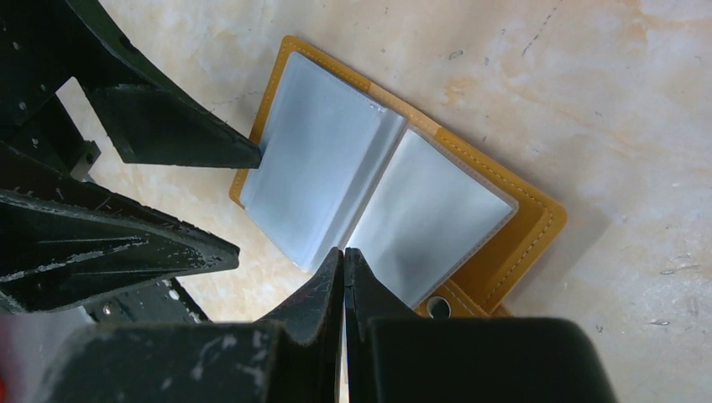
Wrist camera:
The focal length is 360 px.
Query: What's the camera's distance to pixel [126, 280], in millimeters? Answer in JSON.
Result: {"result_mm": 149}
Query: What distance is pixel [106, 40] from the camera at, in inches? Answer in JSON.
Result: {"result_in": 6.1}
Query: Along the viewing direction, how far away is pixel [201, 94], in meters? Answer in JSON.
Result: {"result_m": 0.243}
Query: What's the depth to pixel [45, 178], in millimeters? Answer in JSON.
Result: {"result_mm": 113}
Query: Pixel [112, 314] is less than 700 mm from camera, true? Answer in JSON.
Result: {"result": true}
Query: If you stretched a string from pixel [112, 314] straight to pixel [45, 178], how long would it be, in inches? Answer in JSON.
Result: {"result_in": 10.4}
